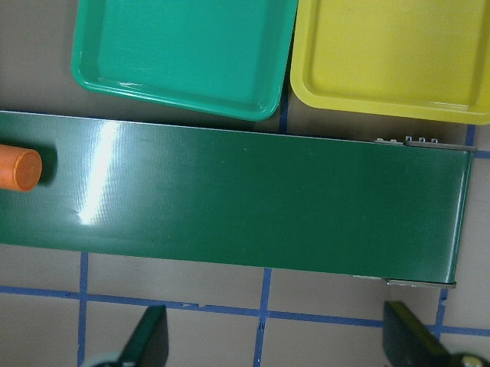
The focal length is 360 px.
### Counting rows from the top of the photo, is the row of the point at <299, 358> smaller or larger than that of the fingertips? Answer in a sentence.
The row number is larger for the point at <299, 358>.

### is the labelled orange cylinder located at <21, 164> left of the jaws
yes

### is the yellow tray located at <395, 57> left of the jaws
no

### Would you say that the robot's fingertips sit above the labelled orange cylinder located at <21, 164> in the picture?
No.

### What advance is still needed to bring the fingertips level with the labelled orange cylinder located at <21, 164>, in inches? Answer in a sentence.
The along-axis distance from the fingertips to the labelled orange cylinder located at <21, 164> works out to 8.4in.

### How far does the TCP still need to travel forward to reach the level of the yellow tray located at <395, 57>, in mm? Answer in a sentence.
Only counting the approach direction, the yellow tray located at <395, 57> is forward of the fingertip plane by 296mm.

